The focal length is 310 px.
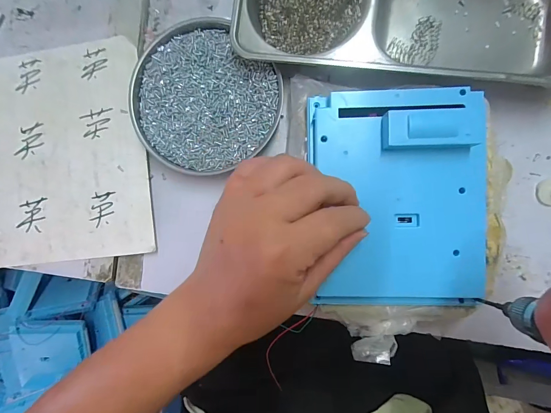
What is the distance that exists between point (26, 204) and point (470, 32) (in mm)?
448

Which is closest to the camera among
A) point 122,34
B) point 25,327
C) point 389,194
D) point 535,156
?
point 389,194

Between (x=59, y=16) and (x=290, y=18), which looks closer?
(x=290, y=18)

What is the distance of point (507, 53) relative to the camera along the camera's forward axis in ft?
0.875

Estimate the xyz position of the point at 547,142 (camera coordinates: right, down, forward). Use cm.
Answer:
(23.5, -5.5, 26.5)

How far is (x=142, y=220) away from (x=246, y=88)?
156 millimetres

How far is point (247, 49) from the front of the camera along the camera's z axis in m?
0.256

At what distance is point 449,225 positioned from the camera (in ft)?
0.717

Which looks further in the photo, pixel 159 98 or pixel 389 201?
pixel 159 98

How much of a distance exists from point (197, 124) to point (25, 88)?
0.607 feet

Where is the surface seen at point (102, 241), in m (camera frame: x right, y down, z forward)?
(-0.167, 0.034, 0.295)

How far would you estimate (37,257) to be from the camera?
30.6 cm

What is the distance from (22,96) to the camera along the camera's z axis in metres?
0.308

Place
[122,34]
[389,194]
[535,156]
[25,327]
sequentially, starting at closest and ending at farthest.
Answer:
[389,194], [535,156], [122,34], [25,327]

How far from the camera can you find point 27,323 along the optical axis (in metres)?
0.570

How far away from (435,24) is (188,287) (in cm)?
29.9

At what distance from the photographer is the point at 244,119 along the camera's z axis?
28.0 cm

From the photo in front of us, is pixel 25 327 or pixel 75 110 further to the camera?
pixel 25 327

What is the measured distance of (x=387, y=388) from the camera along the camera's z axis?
321 mm

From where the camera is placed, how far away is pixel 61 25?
306mm

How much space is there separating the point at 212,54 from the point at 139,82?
0.073m

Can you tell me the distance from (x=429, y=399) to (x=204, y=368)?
0.247 meters

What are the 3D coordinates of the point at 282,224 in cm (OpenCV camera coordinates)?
(0.4, 1.0, 15.9)
